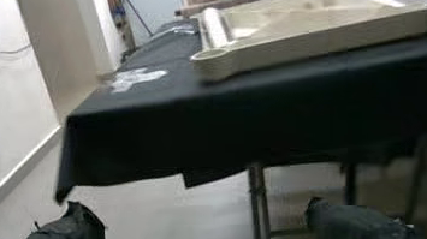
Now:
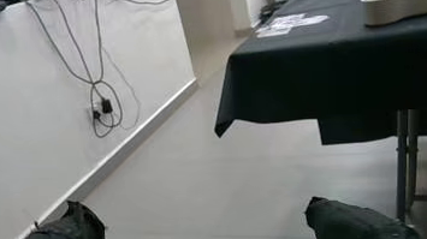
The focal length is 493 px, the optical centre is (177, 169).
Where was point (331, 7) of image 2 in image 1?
[171, 61]
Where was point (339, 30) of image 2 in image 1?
[176, 87]
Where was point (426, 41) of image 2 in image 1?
[251, 97]
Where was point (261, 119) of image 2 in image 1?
[105, 182]
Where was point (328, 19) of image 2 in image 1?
[167, 75]
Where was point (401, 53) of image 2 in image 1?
[230, 109]
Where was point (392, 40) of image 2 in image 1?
[221, 97]
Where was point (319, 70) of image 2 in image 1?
[157, 128]
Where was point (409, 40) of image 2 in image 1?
[236, 96]
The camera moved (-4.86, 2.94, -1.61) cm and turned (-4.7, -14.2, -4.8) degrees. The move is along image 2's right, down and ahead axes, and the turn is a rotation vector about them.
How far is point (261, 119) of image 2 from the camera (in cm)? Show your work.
Same point in image 1: (105, 182)
Lens distortion: small
Corrected for the turn = (105, 182) rotated by (4.7, 14.2, 4.8) degrees = (229, 140)
Shift in x = 229 - 261 = -32 px
Pixels from centre = 229 - 177 = 52 px
Depth = (focal length · move right - pixels from centre · move ahead) / shift = (493 · (-4.86) - 52 · (-1.61)) / (-32) = (-2395.98 - (-83.72)) / (-32) = -2312.26 / (-32) = 72.3 cm
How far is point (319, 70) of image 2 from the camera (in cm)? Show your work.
Same point in image 1: (157, 128)
Lens distortion: small
Corrected for the turn = (157, 128) rotated by (4.7, 14.2, 4.8) degrees = (286, 89)
Shift in x = 286 - 319 = -33 px
Pixels from centre = 286 - 177 = 109 px
Depth = (focal length · move right - pixels from centre · move ahead) / shift = (493 · (-4.86) - 109 · (-1.61)) / (-33) = (-2395.98 - (-175.49)) / (-33) = -2220.49 / (-33) = 67.3 cm
